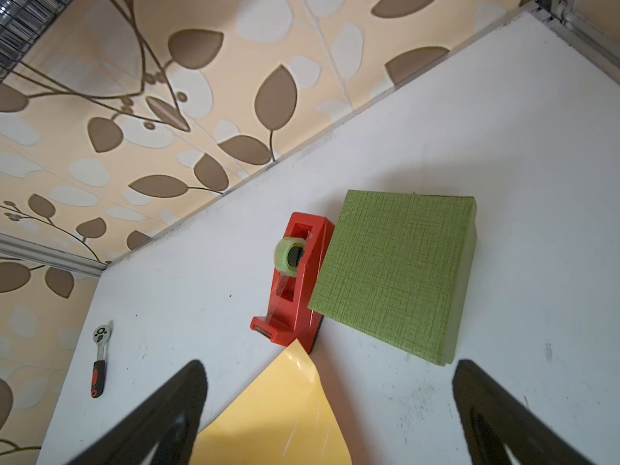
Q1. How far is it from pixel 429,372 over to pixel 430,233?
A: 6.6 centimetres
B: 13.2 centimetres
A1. B

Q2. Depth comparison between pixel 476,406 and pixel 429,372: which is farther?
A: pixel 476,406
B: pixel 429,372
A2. B

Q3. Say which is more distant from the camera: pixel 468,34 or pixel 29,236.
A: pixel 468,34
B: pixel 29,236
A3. B

